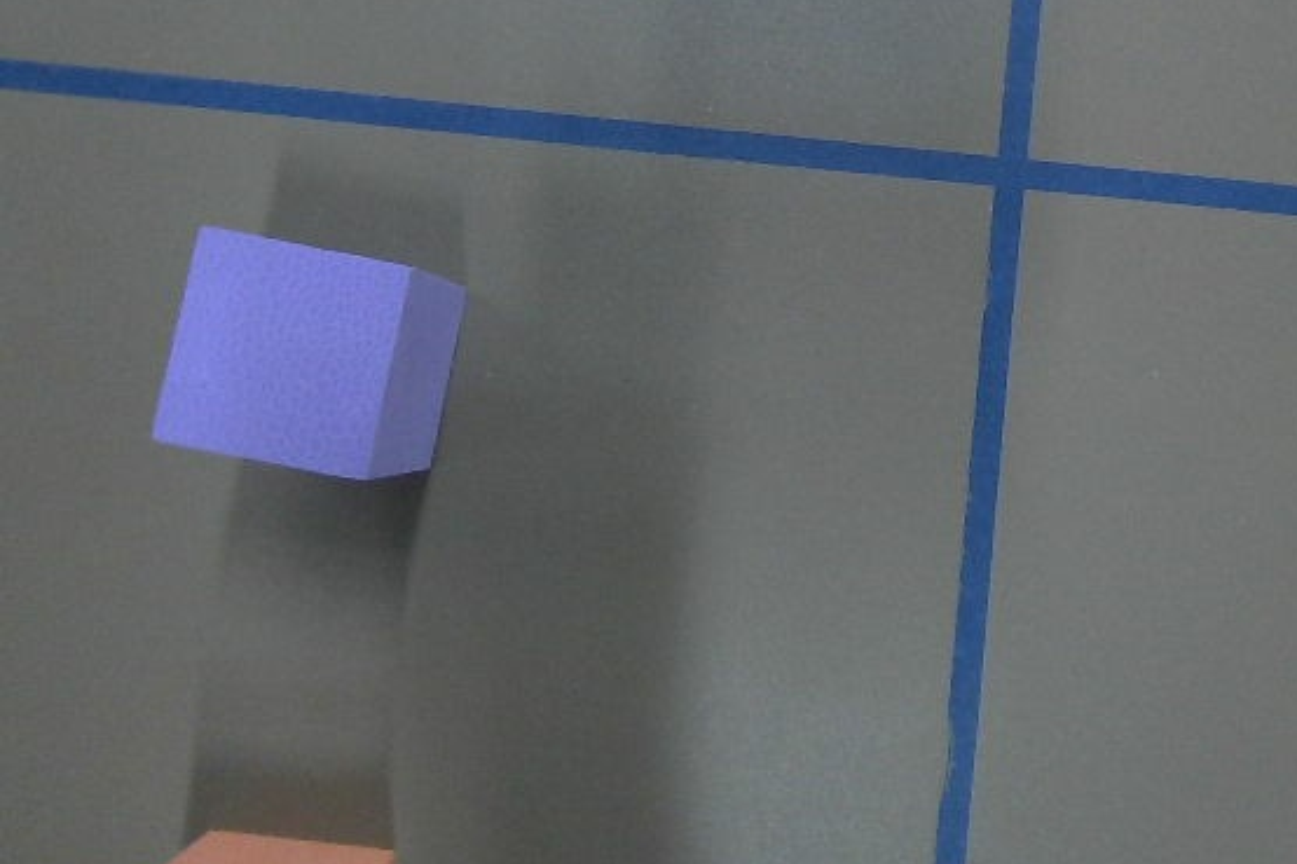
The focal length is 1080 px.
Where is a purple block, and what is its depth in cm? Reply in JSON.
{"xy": [310, 364], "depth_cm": 29.5}
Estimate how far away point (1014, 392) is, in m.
0.356
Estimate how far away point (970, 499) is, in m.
0.354
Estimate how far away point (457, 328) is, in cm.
35.5
